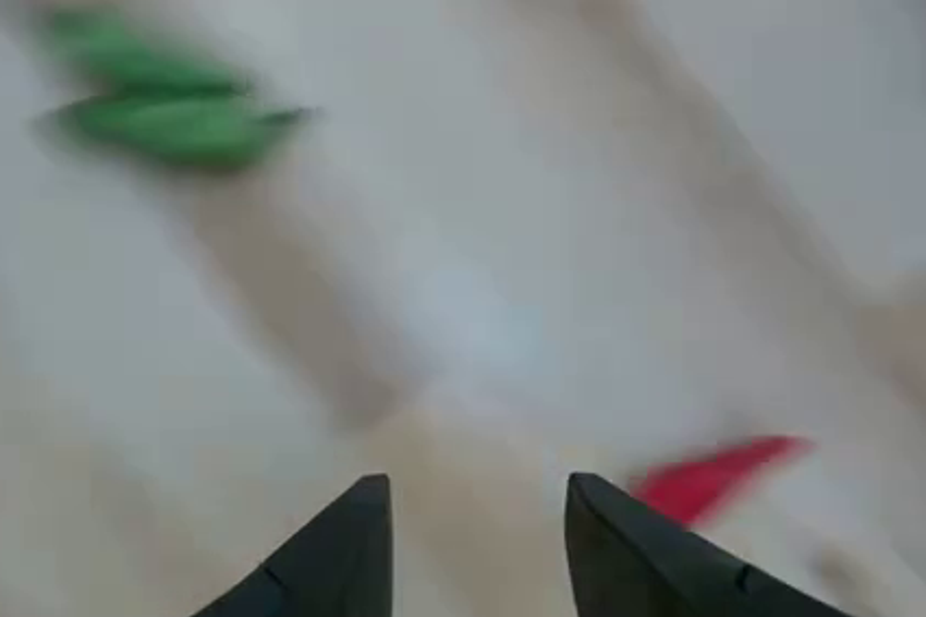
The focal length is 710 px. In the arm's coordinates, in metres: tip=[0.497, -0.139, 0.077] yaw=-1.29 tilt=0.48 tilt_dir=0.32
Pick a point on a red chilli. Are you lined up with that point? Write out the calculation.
Red chilli: pixel (709, 476)
Going straight down, the gripper lands at: (457, 494)
Gap right in the image ≈ 0.064 m
Gap up in the image ≈ 0.005 m
Image right, in the arm's axes = (cos(yaw), sin(yaw)) = (cos(-1.29), sin(-1.29)) = (0.277, -0.961)
Image up, in the arm's axes = (-sin(yaw), cos(yaw)) = (0.961, 0.277)
Move = gap right × image right + gap up × image up = 0.064 × (0.277, -0.961) + 0.005 × (0.961, 0.277) = (0.023, -0.060) m
Goal = tip + move = (0.497, -0.139) + (0.023, -0.060) = (0.520, -0.199) m
Distance to move = √(0.023² + (-0.060)²) = 0.064 m
Lined up (within 0.02 m)? 0.064 ≥ 0.02, so no
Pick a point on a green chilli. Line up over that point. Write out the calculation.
Green chilli: pixel (162, 112)
Going straight down, the gripper lands at: (457, 494)
Gap right in the image ≈ -0.075 m
Gap up in the image ≈ 0.094 m
Image right, in the arm's axes = (cos(yaw), sin(yaw)) = (cos(-1.29), sin(-1.29)) = (0.277, -0.961)
Image up, in the arm's axes = (-sin(yaw), cos(yaw)) = (0.961, 0.277)
Move = gap right × image right + gap up × image up = -0.075 × (0.277, -0.961) + 0.094 × (0.961, 0.277) = (0.070, 0.098) m
Goal = tip + move = (0.497, -0.139) + (0.070, 0.098) = (0.567, -0.041) m
Distance to move = √(0.070² + 0.098²) = 0.120 m
Lined up before moving (within 0.02 m)? 0.120 ≥ 0.02, so no
